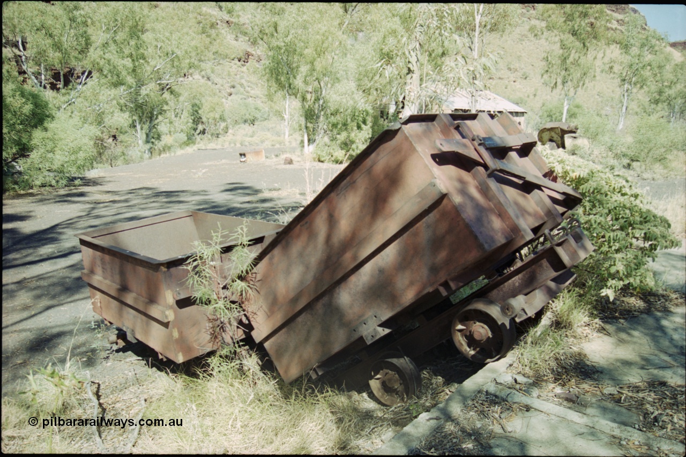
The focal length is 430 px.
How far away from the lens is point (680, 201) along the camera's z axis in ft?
30.3

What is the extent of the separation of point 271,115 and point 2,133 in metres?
49.3

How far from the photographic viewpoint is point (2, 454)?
2949 millimetres

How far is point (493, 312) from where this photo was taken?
3.06 metres

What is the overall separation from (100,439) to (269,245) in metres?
1.88

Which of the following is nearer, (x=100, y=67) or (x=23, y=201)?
(x=23, y=201)

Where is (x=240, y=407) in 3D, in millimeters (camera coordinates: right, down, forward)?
(-823, 1442, 3441)

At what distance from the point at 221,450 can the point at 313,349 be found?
3.16 feet

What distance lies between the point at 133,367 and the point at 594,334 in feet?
15.3

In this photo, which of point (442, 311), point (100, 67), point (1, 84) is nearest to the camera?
point (442, 311)

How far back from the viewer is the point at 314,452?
303cm

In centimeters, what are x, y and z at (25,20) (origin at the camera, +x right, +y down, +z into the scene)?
(-1187, -778, 1597)

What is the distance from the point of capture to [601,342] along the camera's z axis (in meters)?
4.04

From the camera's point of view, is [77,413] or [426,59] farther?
[426,59]

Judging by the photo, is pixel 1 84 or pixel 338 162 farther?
pixel 338 162

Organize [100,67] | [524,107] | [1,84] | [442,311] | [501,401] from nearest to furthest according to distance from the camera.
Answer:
[501,401]
[442,311]
[1,84]
[100,67]
[524,107]

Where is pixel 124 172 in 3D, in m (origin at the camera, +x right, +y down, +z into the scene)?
(-10.96, -2.82, 21.44)

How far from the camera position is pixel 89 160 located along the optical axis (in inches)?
642

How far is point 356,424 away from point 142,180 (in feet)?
58.1

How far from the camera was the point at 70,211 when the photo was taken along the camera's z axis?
1180cm

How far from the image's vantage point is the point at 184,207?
12266 millimetres

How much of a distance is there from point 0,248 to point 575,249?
5.04 m

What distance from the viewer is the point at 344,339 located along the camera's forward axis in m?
3.26
